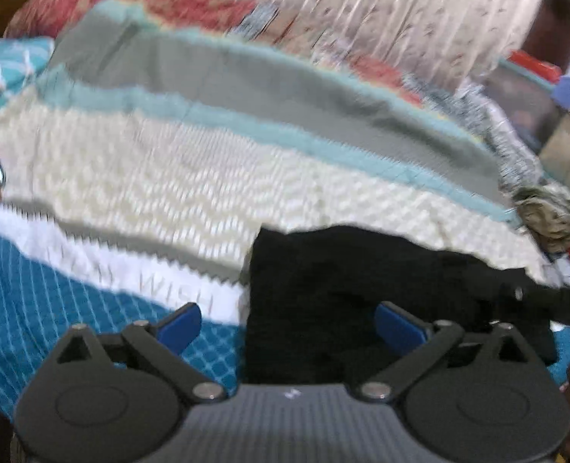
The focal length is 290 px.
Depth of the surface at x=533, y=256 from the viewer? Spell it out. -> Forty-nine centimetres.
distance from camera to the surface at x=174, y=274? Spell it out. -> Twenty-two centimetres.
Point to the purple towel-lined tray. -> Not in view.
what is the distance from camera to the surface at x=342, y=194 minus the distance to the striped bedspread @ x=193, y=176
Spell it out. -> Nine centimetres.
